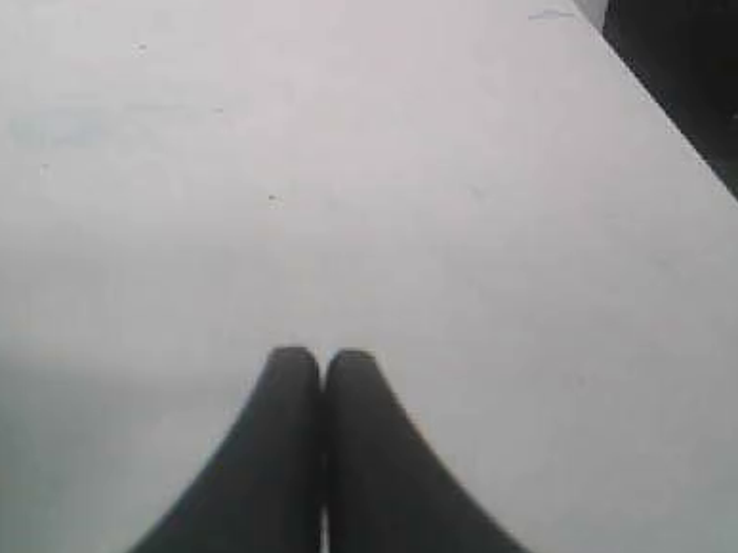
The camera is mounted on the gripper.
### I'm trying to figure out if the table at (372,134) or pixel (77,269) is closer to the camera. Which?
pixel (77,269)

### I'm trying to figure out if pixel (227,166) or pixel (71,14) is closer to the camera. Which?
pixel (227,166)

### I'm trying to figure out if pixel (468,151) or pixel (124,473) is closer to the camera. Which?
pixel (124,473)

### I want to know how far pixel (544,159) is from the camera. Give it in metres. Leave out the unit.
0.471

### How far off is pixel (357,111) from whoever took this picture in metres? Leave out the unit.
0.495

